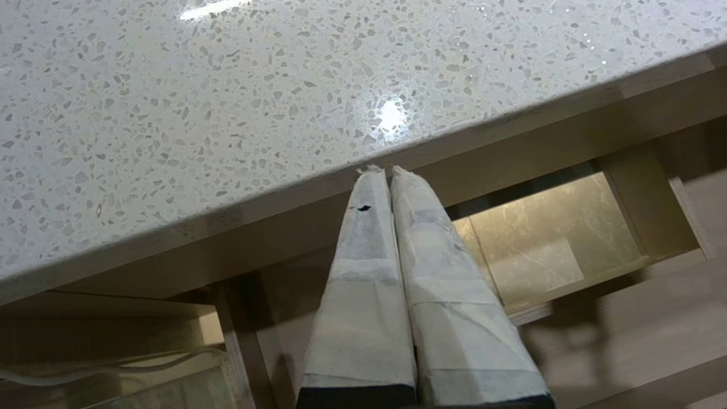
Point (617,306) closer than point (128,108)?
no
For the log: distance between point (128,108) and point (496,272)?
From point (128,108) to point (496,272) it is 681 millimetres.
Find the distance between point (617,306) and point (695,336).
A straight line from point (617,306) to point (695,336) would be 126 millimetres long.
